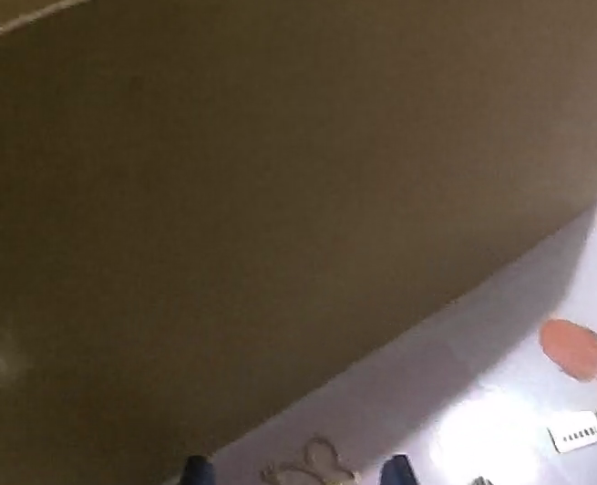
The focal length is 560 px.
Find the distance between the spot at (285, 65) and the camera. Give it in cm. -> It's about 6 centimetres away.
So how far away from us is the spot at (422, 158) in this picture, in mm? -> 90 millimetres.
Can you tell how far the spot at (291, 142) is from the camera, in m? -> Roughly 0.07 metres from the viewpoint.
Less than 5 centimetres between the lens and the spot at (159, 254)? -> No.
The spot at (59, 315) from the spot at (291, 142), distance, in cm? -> I get 4 centimetres.
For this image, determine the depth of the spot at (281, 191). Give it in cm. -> About 7 centimetres from the camera.
